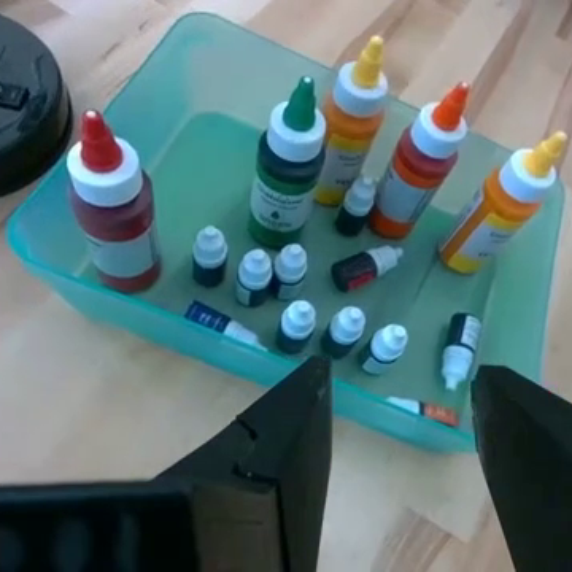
(1) Left or right of the gripper: the translucent teal tray seen at column 53, row 256?
Solution: Left, no doubt.
(2) is the gripper right of the food coloring bottles seen at column 356, row 207
Reply YES or NO.
Solution: YES
(3) Distance the end effector must still advance to draw level with the food coloring bottles seen at column 356, row 207, in centimeters? Roughly is fine.
Solution: 22 cm in the pointing direction.
